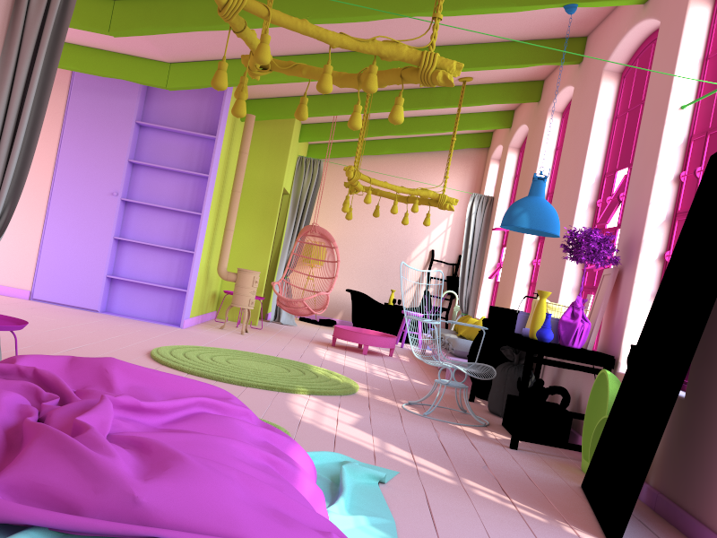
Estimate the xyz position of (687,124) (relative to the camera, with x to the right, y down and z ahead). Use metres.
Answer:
(2.45, -1.08, 5.87)

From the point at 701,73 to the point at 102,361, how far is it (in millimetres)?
4750

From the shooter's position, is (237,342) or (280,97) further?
(280,97)

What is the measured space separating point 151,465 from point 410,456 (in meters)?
2.76

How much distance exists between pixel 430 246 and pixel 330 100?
4.94 meters

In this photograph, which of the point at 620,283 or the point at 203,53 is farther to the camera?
the point at 203,53

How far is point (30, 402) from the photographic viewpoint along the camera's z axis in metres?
2.97

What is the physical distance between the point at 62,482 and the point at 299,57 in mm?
7255

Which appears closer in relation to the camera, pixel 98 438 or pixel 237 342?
pixel 98 438

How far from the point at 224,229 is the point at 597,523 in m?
7.17

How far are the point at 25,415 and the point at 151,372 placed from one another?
0.84 m

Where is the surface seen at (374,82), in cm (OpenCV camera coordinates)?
(10, -114, 490)

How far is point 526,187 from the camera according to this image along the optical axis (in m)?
10.7

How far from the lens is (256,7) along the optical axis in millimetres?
4603

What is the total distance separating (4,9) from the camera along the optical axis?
16.5ft

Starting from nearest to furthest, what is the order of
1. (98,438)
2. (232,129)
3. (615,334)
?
(98,438) < (615,334) < (232,129)

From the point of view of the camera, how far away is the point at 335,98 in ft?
35.6

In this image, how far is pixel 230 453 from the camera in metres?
2.77

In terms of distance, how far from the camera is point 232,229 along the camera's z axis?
1038cm

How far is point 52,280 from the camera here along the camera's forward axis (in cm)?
959

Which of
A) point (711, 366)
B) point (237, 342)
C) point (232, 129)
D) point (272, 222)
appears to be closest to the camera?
point (711, 366)

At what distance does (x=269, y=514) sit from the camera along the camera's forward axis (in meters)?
2.48

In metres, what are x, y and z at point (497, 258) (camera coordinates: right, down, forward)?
(2.26, -0.17, 12.83)
